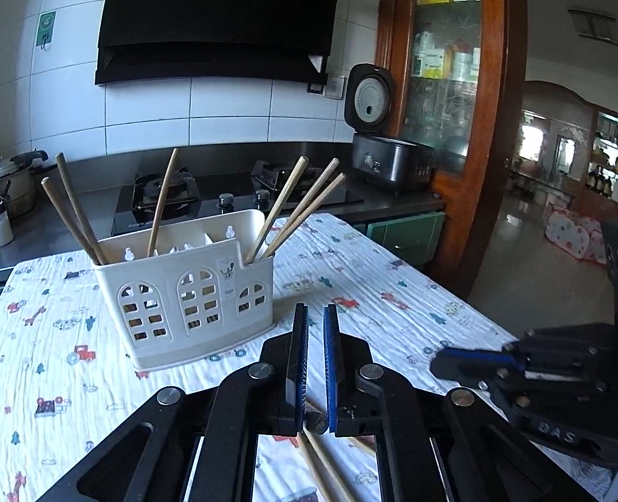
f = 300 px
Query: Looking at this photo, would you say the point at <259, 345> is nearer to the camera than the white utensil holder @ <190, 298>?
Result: no
